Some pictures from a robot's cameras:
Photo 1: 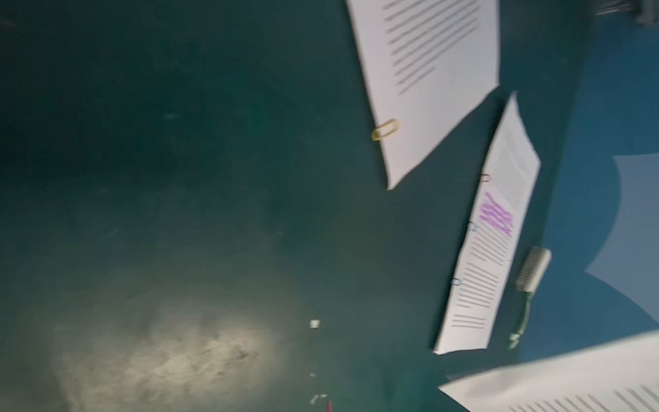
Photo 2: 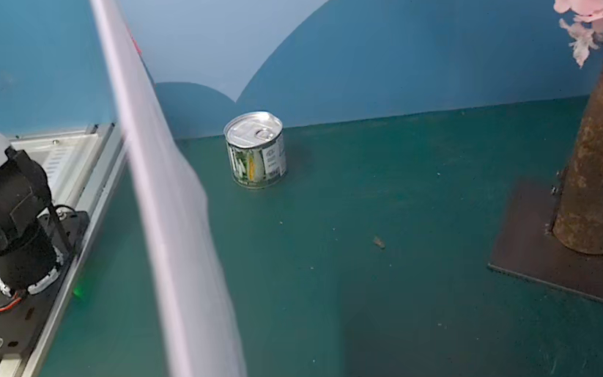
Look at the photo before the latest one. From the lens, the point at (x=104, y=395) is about 13.7 centimeters away.
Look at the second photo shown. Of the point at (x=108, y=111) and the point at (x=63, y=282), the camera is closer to the point at (x=63, y=282).
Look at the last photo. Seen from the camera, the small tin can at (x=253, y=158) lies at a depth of 62.8 centimeters.
